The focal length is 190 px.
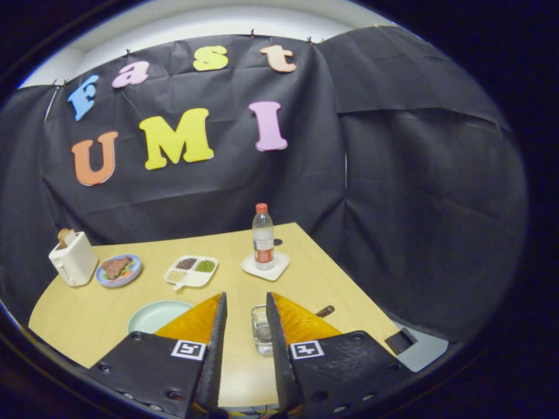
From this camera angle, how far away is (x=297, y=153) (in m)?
0.974

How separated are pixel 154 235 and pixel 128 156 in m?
0.508

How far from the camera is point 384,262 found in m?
0.844

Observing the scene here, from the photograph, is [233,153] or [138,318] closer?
[138,318]

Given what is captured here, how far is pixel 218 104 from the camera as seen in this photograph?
77.7cm

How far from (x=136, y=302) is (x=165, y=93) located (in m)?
1.068

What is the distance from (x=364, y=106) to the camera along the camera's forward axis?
2.448ft

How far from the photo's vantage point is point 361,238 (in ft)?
3.229

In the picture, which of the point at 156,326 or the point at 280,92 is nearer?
the point at 156,326

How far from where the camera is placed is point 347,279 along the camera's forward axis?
1.594ft

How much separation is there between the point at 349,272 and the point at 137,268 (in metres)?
1.153

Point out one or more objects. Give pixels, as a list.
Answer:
- table [78,320]

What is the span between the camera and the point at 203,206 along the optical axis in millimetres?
887

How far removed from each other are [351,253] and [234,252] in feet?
2.455

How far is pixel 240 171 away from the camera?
2.971 ft

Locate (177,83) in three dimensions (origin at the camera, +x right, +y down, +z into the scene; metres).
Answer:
(-0.492, -0.777, 0.648)

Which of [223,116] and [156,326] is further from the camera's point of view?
[223,116]

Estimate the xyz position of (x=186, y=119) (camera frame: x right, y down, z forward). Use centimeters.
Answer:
(-44.1, -52.0, 74.1)
